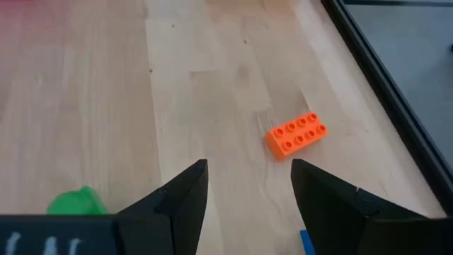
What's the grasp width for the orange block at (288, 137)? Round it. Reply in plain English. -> I'd say 3 centimeters.
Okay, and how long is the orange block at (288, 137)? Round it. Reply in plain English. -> Somewhere around 6 centimeters.
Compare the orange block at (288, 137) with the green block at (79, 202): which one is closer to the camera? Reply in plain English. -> The green block is closest.
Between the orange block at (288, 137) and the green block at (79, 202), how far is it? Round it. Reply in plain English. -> 19 centimeters
